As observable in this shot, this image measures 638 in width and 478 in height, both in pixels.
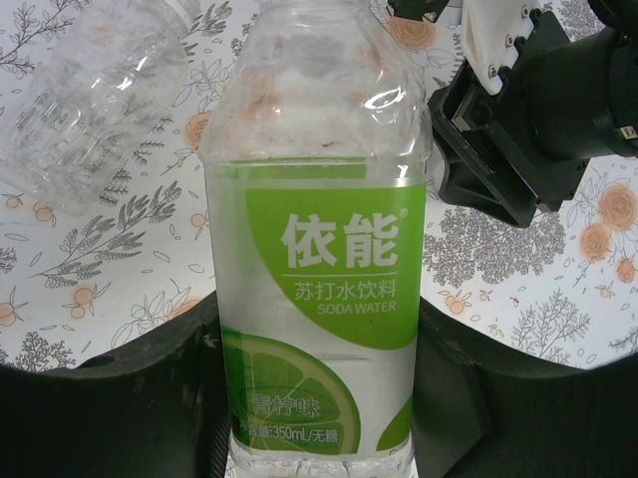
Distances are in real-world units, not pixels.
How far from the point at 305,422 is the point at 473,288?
0.245 meters

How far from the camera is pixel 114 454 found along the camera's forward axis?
6.0 centimetres

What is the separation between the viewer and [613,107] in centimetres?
16.5

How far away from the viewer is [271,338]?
0.306ft

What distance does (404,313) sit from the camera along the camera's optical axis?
9.6 centimetres

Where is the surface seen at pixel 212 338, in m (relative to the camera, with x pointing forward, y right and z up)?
(0.101, -0.026, -0.025)

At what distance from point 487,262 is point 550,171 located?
11.8 centimetres

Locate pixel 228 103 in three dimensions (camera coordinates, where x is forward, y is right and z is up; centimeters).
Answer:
(9.4, -2.1, 3.3)

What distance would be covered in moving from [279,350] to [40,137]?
0.262 meters

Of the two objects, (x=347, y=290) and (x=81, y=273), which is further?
(x=81, y=273)

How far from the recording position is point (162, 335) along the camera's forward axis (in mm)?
93

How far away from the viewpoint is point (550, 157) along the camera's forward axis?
204 mm

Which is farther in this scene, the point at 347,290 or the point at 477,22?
the point at 477,22

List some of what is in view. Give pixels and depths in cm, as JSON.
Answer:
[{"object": "green lime label", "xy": [319, 249], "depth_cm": 8.7}]

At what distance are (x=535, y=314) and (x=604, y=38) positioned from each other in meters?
0.217

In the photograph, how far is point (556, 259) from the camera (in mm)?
324

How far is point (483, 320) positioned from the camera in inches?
12.13
